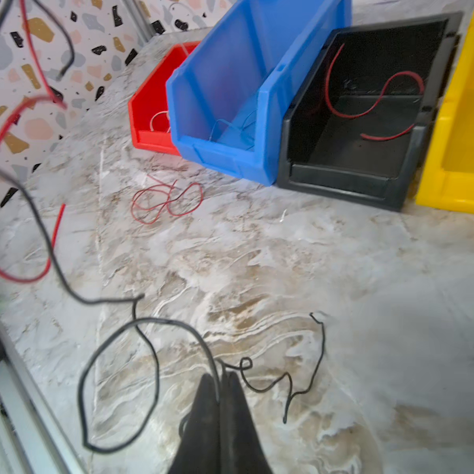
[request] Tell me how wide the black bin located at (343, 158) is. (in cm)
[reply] 12.6 cm
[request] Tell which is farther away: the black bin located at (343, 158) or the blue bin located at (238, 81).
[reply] the blue bin
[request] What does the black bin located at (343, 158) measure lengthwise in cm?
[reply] 18.4 cm
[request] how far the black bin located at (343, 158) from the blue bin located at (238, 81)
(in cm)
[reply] 20.4 cm
